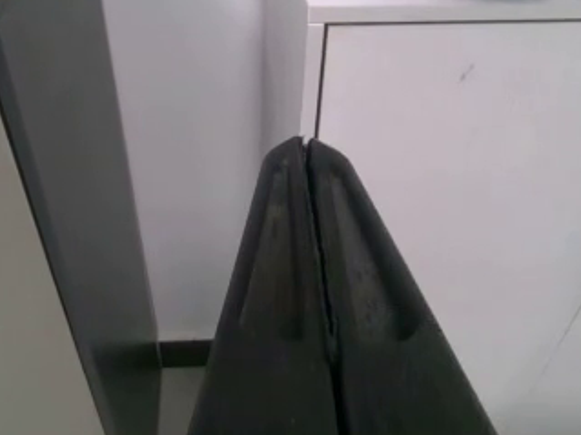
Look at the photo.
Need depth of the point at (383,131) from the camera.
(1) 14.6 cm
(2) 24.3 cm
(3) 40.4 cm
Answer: 3
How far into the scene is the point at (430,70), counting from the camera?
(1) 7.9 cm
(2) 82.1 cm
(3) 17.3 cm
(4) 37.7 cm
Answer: 4
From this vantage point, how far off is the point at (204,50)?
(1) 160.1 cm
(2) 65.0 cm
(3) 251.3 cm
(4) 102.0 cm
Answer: 2
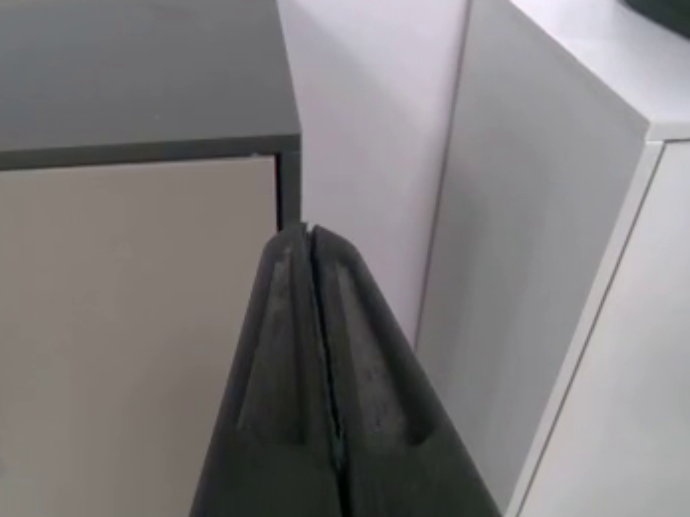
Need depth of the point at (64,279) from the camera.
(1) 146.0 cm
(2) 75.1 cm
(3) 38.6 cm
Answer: 3
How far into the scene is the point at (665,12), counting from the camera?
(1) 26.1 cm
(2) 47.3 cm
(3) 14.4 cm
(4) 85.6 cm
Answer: 2
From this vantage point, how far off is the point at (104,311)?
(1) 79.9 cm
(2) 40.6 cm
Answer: 2
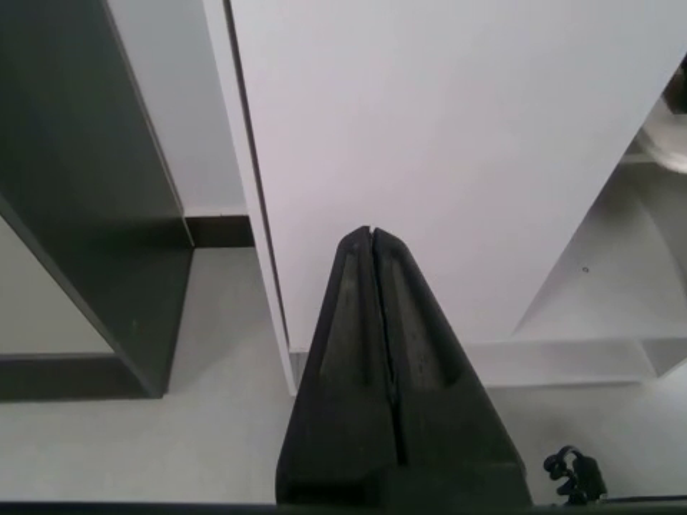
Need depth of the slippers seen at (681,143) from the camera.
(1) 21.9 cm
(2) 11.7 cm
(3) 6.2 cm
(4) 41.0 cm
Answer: 4
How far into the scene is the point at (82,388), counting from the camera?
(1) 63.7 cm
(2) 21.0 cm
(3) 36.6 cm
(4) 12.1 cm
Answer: 1
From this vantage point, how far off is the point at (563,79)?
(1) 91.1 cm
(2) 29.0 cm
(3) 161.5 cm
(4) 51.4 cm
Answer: 2
